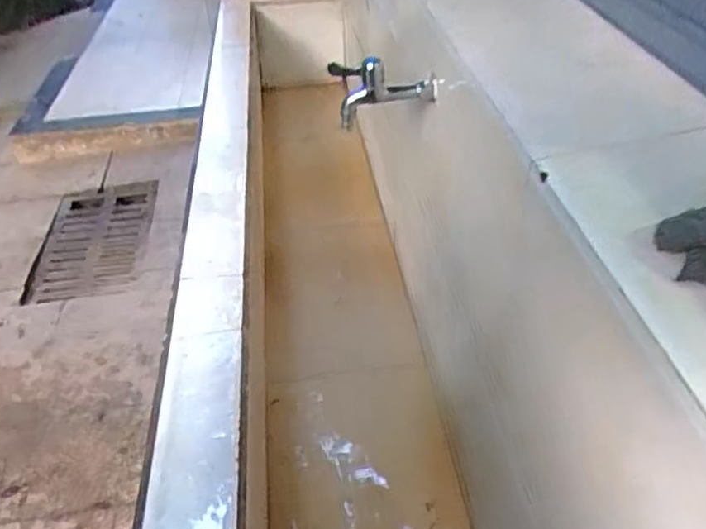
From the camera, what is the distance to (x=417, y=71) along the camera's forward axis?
42.48 inches

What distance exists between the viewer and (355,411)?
3.313ft

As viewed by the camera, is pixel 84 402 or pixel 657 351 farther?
pixel 84 402

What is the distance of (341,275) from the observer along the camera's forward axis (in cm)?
141.6

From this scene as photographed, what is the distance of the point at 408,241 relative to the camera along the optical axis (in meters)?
1.36

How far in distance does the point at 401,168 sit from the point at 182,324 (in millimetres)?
734

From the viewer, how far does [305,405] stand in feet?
3.35

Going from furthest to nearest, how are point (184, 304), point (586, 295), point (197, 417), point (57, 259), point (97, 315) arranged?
point (57, 259) > point (97, 315) > point (184, 304) > point (197, 417) > point (586, 295)

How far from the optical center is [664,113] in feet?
1.76

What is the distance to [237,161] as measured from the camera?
1.11m

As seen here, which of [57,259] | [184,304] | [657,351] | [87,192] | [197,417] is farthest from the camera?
[87,192]

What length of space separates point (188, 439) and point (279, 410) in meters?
0.40

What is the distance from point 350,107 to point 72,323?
1.48m

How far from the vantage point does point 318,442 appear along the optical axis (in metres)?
0.98

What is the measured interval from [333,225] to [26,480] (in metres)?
1.01

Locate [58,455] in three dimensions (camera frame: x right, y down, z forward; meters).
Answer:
(-0.761, 0.494, 1.617)

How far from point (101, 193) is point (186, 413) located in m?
2.26

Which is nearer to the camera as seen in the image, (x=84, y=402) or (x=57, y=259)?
(x=84, y=402)

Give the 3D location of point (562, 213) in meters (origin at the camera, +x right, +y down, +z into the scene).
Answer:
(0.156, -0.038, 0.464)

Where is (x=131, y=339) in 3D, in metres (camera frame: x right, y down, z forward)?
(-0.658, 0.224, 1.871)

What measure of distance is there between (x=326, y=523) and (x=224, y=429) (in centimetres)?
32.3

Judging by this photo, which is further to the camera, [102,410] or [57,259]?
[57,259]

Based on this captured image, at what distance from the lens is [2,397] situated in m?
1.80
